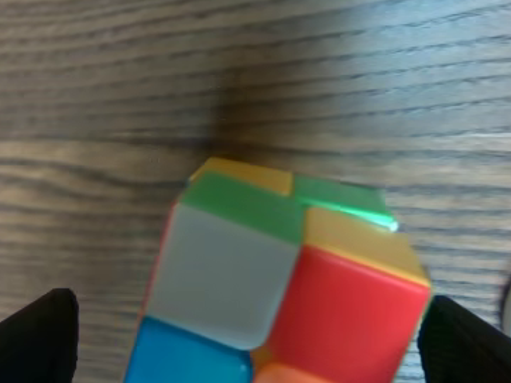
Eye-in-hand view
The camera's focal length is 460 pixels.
Compute the distance from the fingertips to the multicolour cube at (285, 304). Use a full sentence. -> The straight-line distance between the gripper tips and the multicolour cube at (285, 304) is 1.2cm.
